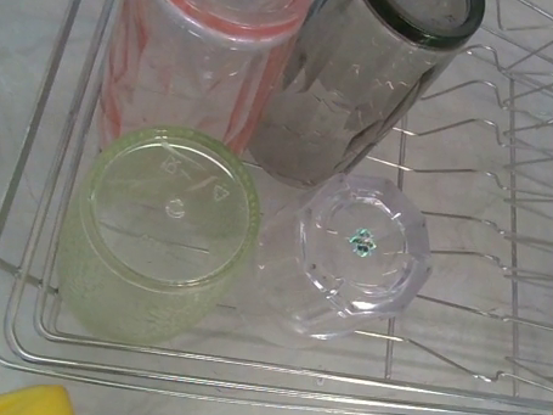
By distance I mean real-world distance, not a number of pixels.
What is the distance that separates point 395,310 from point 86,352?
168 mm

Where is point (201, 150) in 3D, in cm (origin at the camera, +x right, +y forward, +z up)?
(-2.6, 16.8, 2.0)

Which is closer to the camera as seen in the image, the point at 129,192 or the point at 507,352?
the point at 129,192

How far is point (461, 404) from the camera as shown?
1.086ft

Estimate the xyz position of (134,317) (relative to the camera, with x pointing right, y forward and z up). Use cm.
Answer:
(-5.3, 18.1, -4.1)

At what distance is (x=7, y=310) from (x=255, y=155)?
0.162 m

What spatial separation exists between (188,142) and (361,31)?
8.5 cm

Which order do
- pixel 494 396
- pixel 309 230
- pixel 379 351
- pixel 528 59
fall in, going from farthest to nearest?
pixel 528 59 > pixel 494 396 > pixel 379 351 > pixel 309 230

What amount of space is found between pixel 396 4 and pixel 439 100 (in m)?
0.242

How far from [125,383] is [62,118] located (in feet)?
0.521

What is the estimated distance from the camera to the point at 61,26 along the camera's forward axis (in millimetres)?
309

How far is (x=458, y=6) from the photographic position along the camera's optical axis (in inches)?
7.81

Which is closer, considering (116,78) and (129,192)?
(129,192)

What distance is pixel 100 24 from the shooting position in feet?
1.048

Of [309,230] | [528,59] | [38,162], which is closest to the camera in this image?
[309,230]

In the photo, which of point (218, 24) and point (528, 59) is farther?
point (528, 59)

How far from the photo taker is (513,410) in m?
0.345

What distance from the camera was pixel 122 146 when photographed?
0.521ft

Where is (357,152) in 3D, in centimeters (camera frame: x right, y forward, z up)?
(4.6, 26.8, 3.1)

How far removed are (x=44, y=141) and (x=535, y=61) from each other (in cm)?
45.3

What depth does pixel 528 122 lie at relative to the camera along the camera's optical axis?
1.455 feet

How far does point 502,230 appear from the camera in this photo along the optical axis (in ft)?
1.273

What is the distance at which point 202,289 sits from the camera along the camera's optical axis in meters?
0.158
